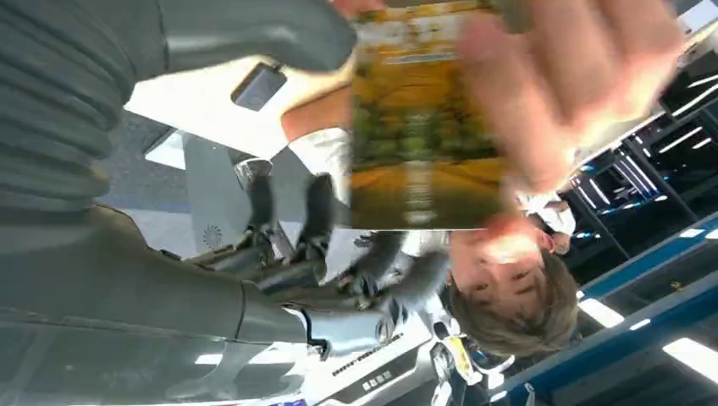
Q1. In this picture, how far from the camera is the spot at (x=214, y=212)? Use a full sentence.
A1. The distance from the camera to the spot at (x=214, y=212) is 1487 mm.

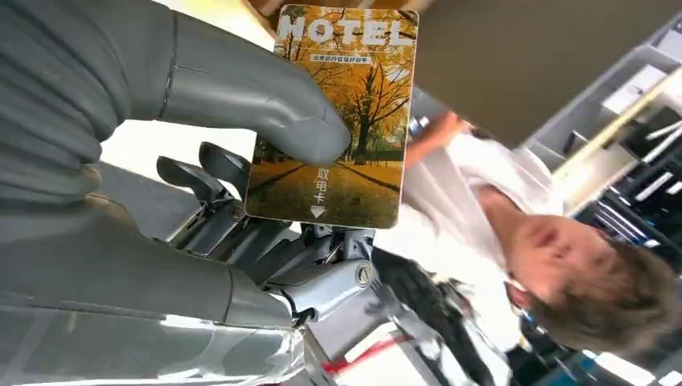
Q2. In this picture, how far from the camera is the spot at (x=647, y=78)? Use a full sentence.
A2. The distance from the camera to the spot at (x=647, y=78) is 2246 mm.

